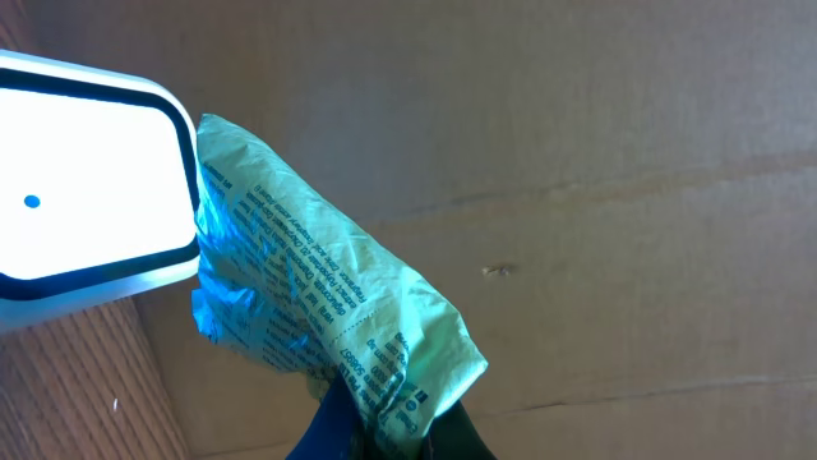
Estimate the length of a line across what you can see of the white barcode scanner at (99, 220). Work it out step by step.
True span: about 8.9 cm
Edges: (99, 70), (99, 303)
Span in pixels = 303 - 70 = 233 px
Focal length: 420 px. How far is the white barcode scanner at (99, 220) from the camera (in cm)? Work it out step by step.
Depth = focal length * true span / span in pixels = 420 * 8.9 / 233 = 16.0 cm
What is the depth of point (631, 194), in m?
0.232
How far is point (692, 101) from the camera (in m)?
0.218
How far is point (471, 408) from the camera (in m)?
0.271
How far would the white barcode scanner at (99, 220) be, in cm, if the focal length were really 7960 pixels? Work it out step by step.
Depth = focal length * true span / span in pixels = 7960 * 8.9 / 233 = 304.1 cm
